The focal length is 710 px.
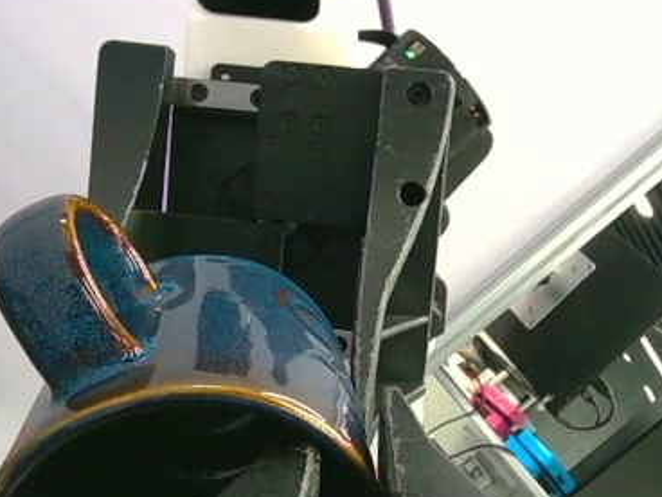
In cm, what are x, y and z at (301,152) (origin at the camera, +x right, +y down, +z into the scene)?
(-0.9, -3.0, 23.2)

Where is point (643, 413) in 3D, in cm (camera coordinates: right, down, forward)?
(218.8, 114.7, 473.9)

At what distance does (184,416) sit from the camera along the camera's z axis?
0.144 meters

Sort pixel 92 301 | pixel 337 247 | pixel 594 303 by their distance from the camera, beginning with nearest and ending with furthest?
pixel 92 301, pixel 337 247, pixel 594 303

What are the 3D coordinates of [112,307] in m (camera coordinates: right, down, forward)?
(-0.033, 0.009, 0.108)

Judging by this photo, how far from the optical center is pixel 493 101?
2.293 feet

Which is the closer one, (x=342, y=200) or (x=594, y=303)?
(x=342, y=200)

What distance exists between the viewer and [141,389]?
99 millimetres

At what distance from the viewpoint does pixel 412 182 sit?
0.205 meters

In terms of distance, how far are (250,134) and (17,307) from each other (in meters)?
0.145

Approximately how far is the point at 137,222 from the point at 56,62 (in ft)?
1.499

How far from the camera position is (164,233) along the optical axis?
227 millimetres

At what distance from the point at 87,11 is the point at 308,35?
0.418 meters

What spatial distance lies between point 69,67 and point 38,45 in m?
0.027

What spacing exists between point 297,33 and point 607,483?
522.1 centimetres

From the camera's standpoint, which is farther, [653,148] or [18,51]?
[653,148]

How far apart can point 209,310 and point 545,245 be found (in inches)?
26.36

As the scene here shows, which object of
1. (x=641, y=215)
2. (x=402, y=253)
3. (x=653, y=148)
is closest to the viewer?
(x=402, y=253)

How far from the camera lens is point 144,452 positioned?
139 millimetres

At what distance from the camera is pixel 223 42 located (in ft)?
0.809

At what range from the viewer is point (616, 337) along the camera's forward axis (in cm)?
80.0

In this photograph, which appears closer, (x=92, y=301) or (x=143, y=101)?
(x=92, y=301)

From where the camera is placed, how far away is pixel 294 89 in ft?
0.763
